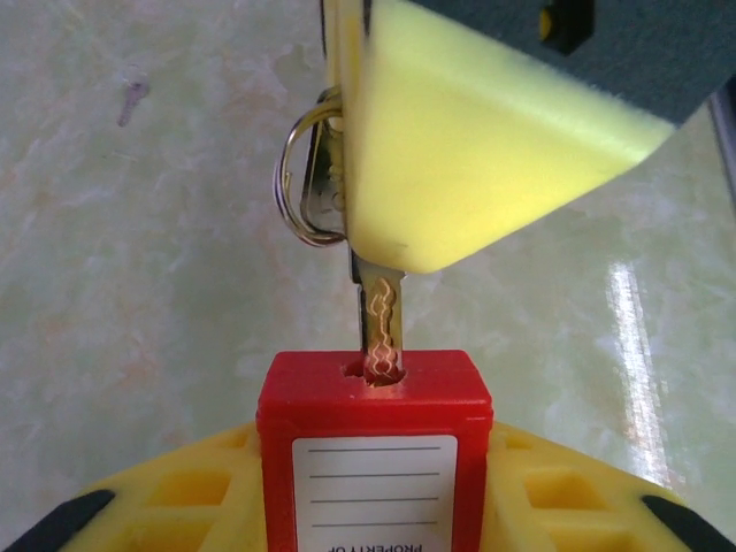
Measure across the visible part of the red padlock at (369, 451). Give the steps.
Physical size ≈ 3.6 cm
Endpoints: (261, 451), (485, 451)
Size in pixels = 485 − 261 = 224 px
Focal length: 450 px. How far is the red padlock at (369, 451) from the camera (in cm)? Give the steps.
Distance = focal length × physical size ÷ size in pixels = 450 × 3.6 ÷ 224 = 7.2 cm
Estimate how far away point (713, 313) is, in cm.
23.6
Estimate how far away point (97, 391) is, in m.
0.271
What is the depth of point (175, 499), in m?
0.068
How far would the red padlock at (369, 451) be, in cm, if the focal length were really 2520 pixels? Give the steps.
Distance = focal length × physical size ÷ size in pixels = 2520 × 3.6 ÷ 224 = 40.5 cm
